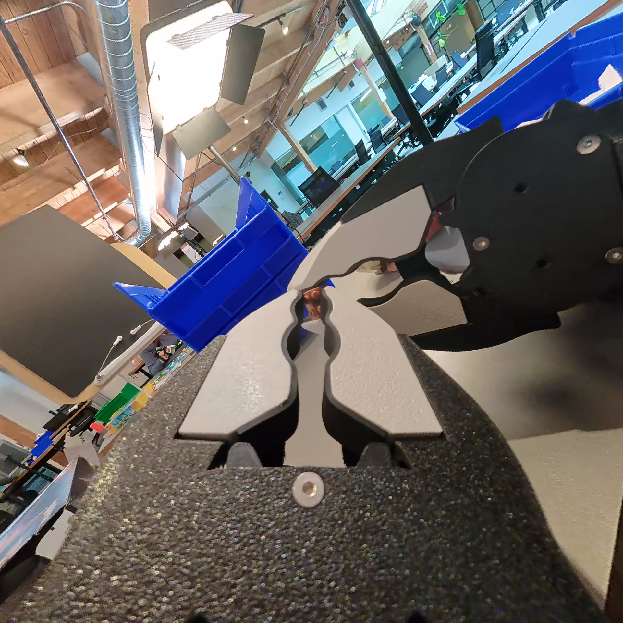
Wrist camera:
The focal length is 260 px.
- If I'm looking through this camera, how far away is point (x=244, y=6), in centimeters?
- It's 358.1 cm away.
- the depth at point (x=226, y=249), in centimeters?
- It's 33.6 cm away.
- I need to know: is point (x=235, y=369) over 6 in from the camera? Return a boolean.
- false
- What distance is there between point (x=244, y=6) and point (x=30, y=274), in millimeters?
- Straight line: 5086 mm.
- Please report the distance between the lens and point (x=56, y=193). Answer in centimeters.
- Maybe 355.6 cm.
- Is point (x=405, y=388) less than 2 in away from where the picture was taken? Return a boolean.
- false
